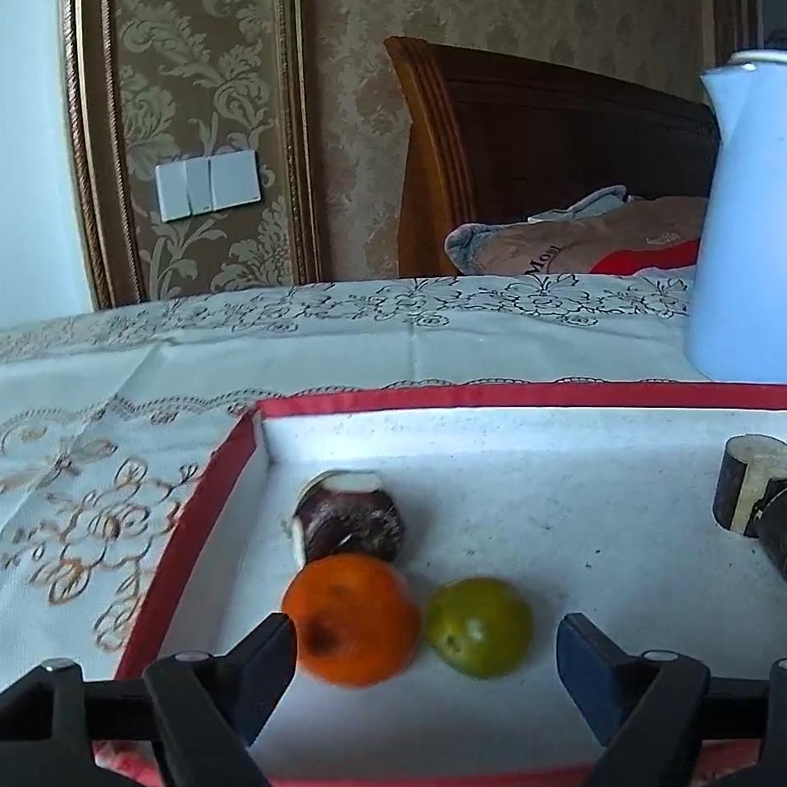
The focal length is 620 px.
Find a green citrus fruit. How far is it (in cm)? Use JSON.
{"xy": [477, 622], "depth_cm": 17.7}
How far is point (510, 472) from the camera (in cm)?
28.5
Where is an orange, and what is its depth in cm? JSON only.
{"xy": [354, 611], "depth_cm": 17.8}
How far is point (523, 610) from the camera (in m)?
0.183
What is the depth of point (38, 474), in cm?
30.4
